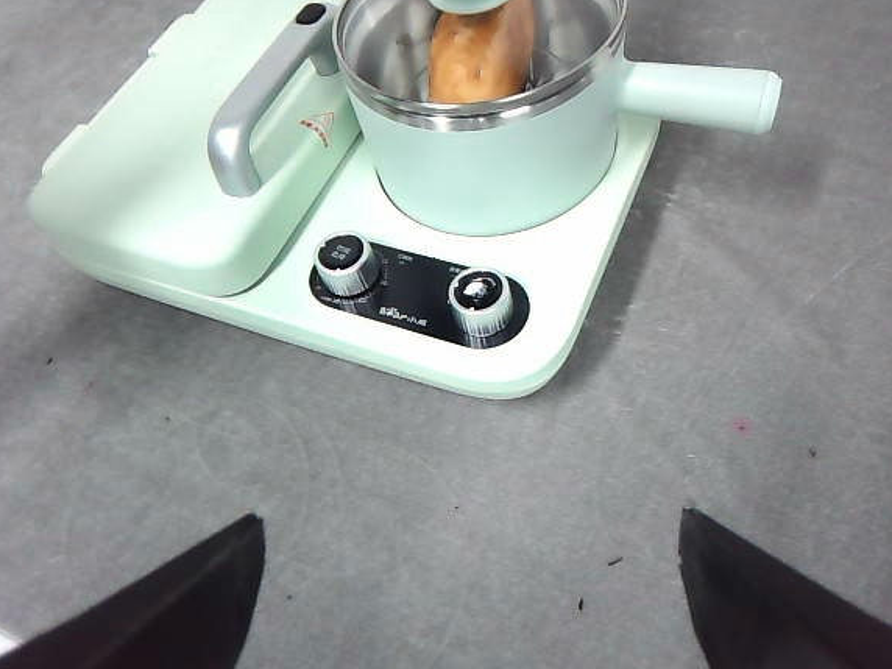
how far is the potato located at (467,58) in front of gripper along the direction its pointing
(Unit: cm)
~31.1 centimetres.
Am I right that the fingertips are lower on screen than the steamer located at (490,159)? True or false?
True.
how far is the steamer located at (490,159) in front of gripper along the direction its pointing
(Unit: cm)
~27.4 centimetres.
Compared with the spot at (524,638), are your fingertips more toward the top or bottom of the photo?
Top.
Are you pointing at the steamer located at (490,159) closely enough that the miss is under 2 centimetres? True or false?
False.
